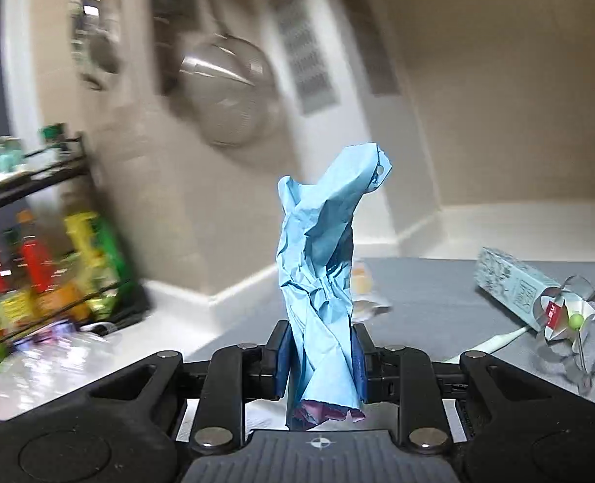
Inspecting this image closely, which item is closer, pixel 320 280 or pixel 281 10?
pixel 320 280

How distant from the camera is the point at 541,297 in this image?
0.773 ft

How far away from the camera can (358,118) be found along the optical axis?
0.479 m

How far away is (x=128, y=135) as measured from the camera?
1.706ft

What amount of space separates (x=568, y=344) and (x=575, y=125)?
1.072 feet

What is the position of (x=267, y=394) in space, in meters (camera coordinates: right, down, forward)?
(-0.009, 0.041, 0.093)

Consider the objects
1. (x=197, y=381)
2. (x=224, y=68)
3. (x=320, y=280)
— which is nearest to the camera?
(x=197, y=381)

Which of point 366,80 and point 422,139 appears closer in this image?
point 366,80

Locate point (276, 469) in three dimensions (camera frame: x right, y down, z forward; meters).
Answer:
(-0.004, 0.035, 0.049)

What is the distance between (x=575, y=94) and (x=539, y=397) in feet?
1.614

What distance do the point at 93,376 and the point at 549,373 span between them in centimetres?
57.8

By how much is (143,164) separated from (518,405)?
1.803 feet

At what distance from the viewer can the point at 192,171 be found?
47.2 cm

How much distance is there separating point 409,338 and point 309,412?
0.250m

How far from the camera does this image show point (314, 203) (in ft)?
0.423

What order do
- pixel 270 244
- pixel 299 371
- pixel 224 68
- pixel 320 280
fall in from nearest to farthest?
pixel 299 371 → pixel 320 280 → pixel 224 68 → pixel 270 244

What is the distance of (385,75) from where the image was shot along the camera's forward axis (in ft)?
1.658

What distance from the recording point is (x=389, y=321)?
36.8 cm

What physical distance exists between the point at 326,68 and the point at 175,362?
1.604 ft

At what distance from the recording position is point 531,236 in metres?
0.457

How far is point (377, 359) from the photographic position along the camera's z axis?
0.097 meters

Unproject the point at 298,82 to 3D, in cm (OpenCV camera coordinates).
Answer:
(-0.2, -24.5, 52.6)
